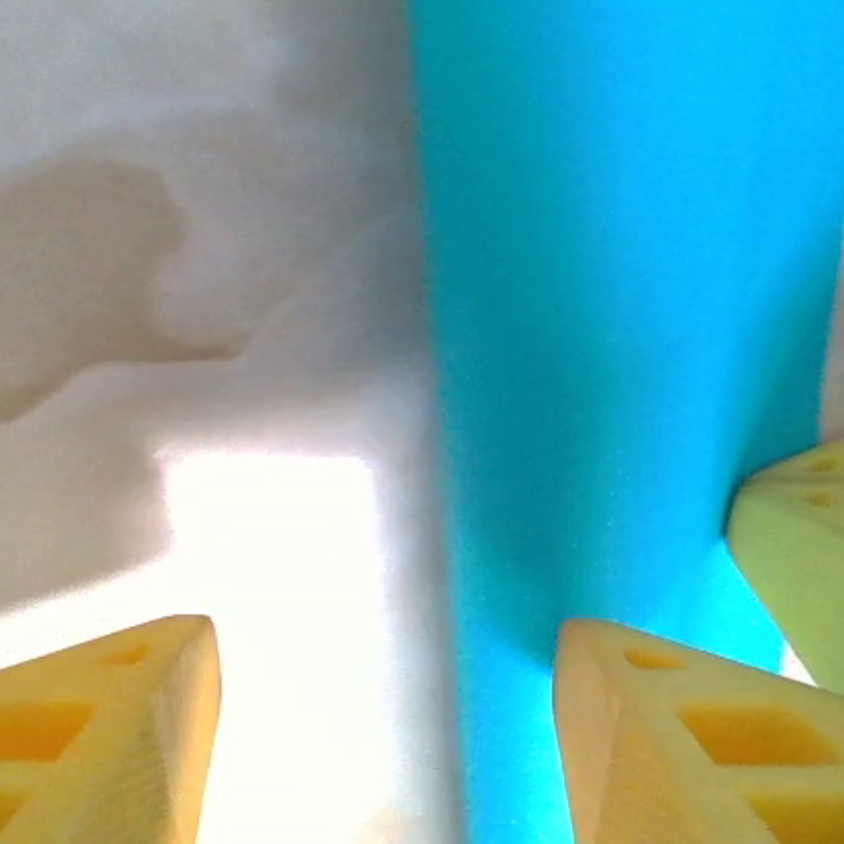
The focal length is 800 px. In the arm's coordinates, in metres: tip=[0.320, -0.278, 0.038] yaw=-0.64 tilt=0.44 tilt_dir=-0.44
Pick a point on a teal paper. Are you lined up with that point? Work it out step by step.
Teal paper: pixel (641, 49)
Spot straight below the gripper: (317, 552)
Error right in the image ≈ 0.046 m
Error up in the image ≈ 0.067 m
Image right, in the arm's axes = (cos(yaw), sin(yaw)) = (cos(-0.64), sin(-0.64)) = (0.802, -0.597)
Image up, in the arm's axes = (-sin(yaw), cos(yaw)) = (0.597, 0.802)
Move = error right · image right + error up · image up = 0.046 · (0.802, -0.597) + 0.067 · (0.597, 0.802) = (0.077, 0.026) m
Target = tip + move = (0.320, -0.278) + (0.077, 0.026) = (0.397, -0.252) m
Length of the move = √(0.077² + 0.026²) = 0.081 m
Lined up (within 0.02 m)? 0.081 ≥ 0.02, so no
